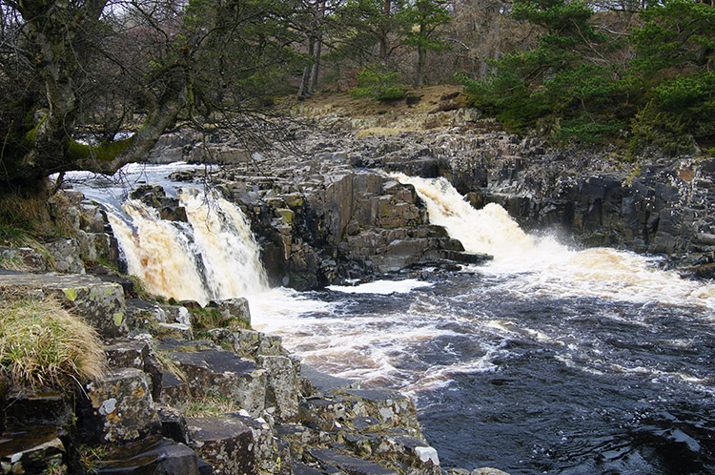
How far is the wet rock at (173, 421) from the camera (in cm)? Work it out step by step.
Opposite edges: (157, 403), (185, 444)
Real size ≈ 30.9 cm
Size in pixels = √((185 - 157)² + (444 - 403)²) = 50 px
Focal length ≈ 560 px
Depth = focal length · real size / size in pixels = 560 · 30.9 / 50 = 346.1 cm
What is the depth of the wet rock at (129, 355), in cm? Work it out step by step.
Opposite edges: (103, 349), (148, 353)
Real size ≈ 29.9 cm
Size in pixels = √((148 - 103)² + (353 - 349)²) = 45 px
Depth = focal length · real size / size in pixels = 560 · 29.9 / 45 = 372.1 cm
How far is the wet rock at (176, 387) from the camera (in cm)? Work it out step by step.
Opposite edges: (170, 371), (170, 406)
Real size ≈ 26.2 cm
Size in pixels = 406 - 371 = 35 px
Depth = focal length · real size / size in pixels = 560 · 26.2 / 35 = 419.2 cm
